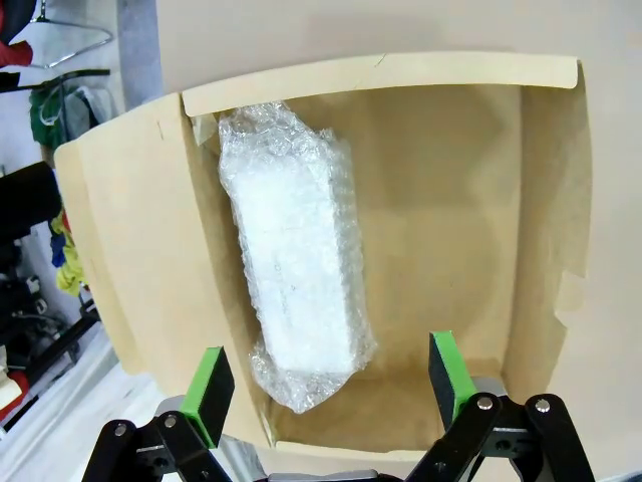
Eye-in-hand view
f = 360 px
From where the picture was taken, the spot at (218, 180) is about 0.181 meters away.
Of the spot at (415, 180) and the spot at (564, 319), the camera is farther from the spot at (415, 180).
Of the spot at (251, 275) and the spot at (603, 270), the more distant from the viewpoint is the spot at (603, 270).
Relative to the wrapped clock seen at (296, 272), the spot at (164, 342) is further back by 0.058 meters.
The spot at (341, 293) sits 0.195 meters from the camera.
